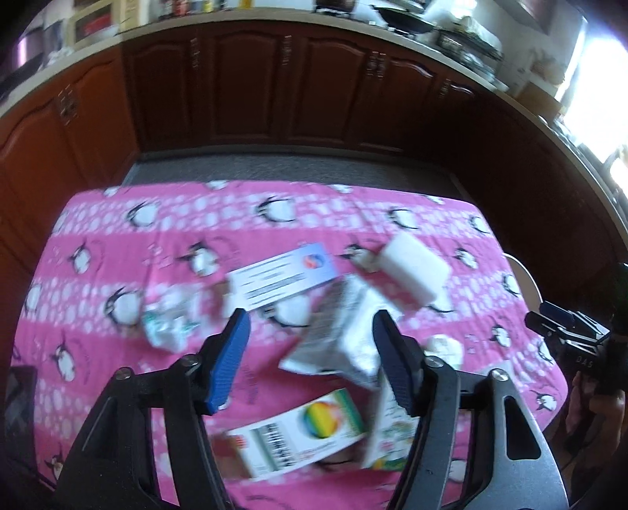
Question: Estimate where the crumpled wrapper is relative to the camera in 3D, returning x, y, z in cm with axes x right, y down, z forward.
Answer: [-12.6, 5.7, 18.3]

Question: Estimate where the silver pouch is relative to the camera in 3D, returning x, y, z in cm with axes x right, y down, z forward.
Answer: [2.6, 6.3, 20.2]

